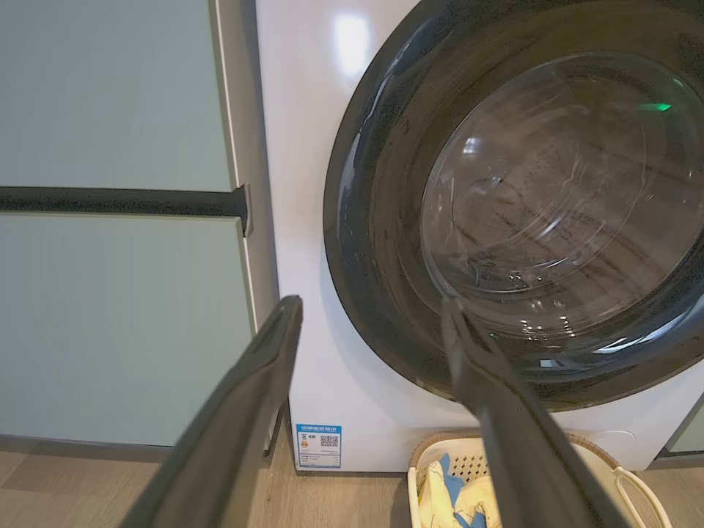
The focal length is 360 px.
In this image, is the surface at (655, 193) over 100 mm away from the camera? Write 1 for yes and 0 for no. 1
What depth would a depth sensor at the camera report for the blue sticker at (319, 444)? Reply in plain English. The image puts the blue sticker at (319, 444) at a depth of 557 mm.
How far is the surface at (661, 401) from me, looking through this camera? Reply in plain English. From the viewpoint of this photo, the surface at (661, 401) is 484 mm away.
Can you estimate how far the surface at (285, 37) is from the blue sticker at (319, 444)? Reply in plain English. The straight-line distance between the blue sticker at (319, 444) and the surface at (285, 37) is 531 mm.
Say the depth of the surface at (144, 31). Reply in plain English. The range from the camera to the surface at (144, 31) is 292 mm.
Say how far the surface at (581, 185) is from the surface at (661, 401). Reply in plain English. The actual distance between the surface at (581, 185) and the surface at (661, 401) is close to 370 mm.
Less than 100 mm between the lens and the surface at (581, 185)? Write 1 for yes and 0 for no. 0
